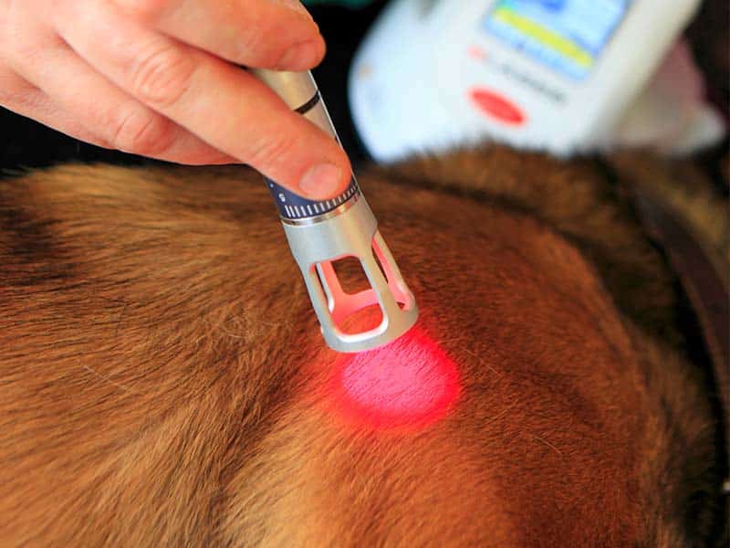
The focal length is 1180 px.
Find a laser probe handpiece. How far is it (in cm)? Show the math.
Pixel: (338, 241)
Endpoints: (277, 71), (376, 345)
Span in the image = sqrt((376 - 277)^2 + (345 - 71)^2) = 291 px
True span: about 8.3 cm
Depth = focal length * true span / span in the image = 1180 * 8.3 / 291 = 33.7 cm
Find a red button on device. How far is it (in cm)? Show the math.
Pixel: (496, 106)
Endpoints: (470, 91), (524, 121)
Span in the image = sqrt((524 - 470)^2 + (121 - 91)^2) = 62 px
True span: about 3.0 cm
Depth = focal length * true span / span in the image = 1180 * 3.0 / 62 = 57.1 cm
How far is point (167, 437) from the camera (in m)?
0.365
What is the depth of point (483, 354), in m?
0.406
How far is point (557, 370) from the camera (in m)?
0.424
